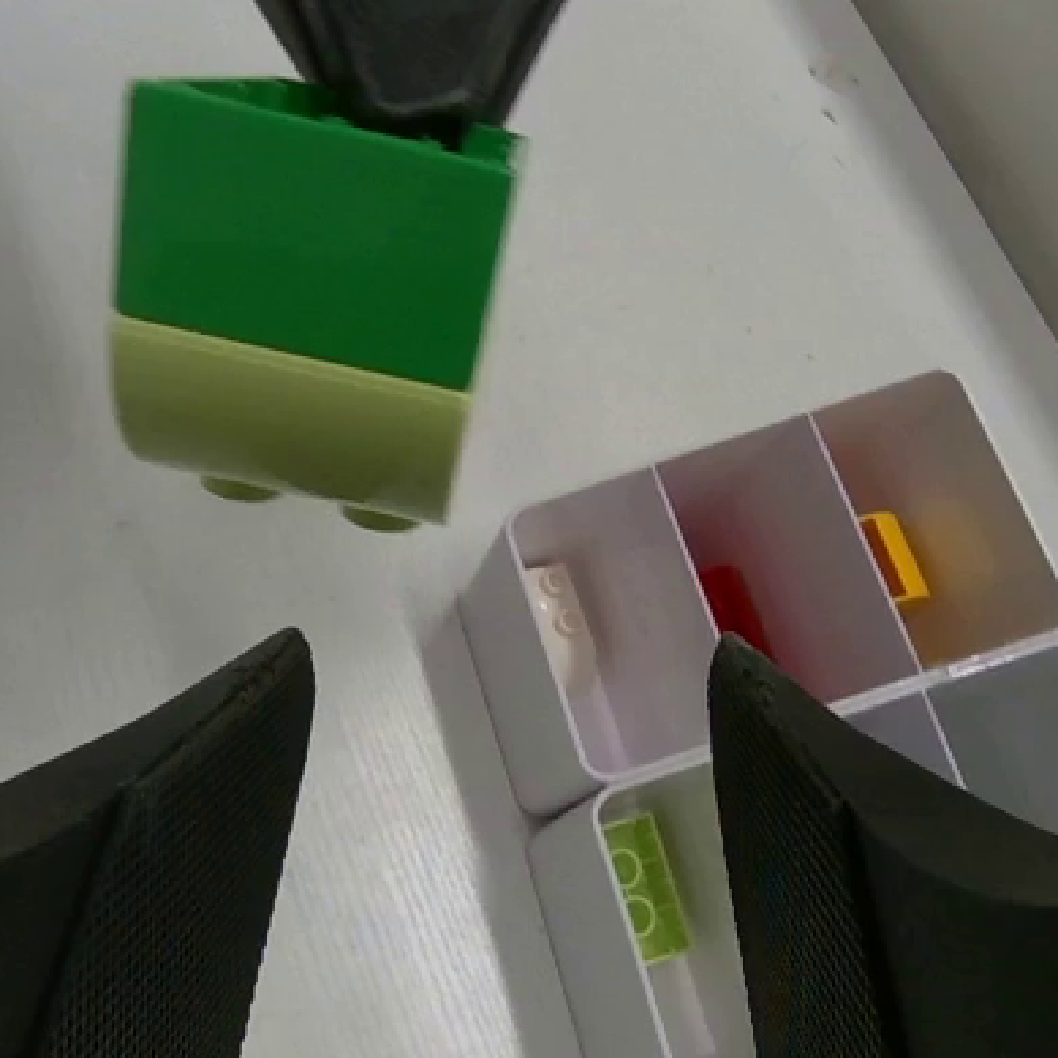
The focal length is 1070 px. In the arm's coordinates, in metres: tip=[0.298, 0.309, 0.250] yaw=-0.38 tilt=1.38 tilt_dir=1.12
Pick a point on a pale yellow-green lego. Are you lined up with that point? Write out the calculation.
Pale yellow-green lego: at (292, 431)
Going straight down, the gripper lands at: (296, 904)
Gap right in the picture ≈ -0.035 m
Gap up in the picture ≈ -0.001 m
Picture right, in the arm's axes = (cos(yaw), sin(yaw)) = (cos(-0.38), sin(-0.38)) = (0.929, -0.371)
Picture up, in the arm's axes = (-sin(yaw), cos(yaw)) = (0.371, 0.929)
Move = gap right × picture right + gap up × picture up = -0.035 × (0.929, -0.371) + (-0.001) × (0.371, 0.929) = (-0.033, 0.012) m
Goal = tip + move = (0.298, 0.309) + (-0.033, 0.012) = (0.265, 0.321) m
Length of the move = √((-0.033)² + 0.012²) = 0.035 m
Lined up (within 0.02 m)? 0.035 ≥ 0.02, so no
